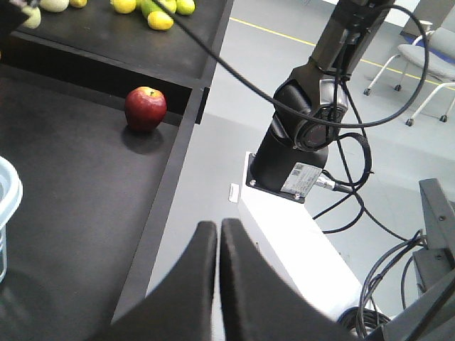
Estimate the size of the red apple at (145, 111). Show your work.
Real size: about 8.4 cm
Endpoints: (145, 87), (145, 131)
Size in pixels = 131 - 87 = 44 px
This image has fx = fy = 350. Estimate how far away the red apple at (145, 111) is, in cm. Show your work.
Depth = focal length * real size / size in pixels = 350 * 8.4 / 44 = 66.8 cm
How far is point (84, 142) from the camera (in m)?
0.62
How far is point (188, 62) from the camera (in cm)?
97.2
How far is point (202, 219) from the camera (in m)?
1.50
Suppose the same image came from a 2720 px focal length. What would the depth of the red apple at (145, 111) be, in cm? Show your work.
Depth = focal length * real size / size in pixels = 2720 * 8.4 / 44 = 519.3 cm
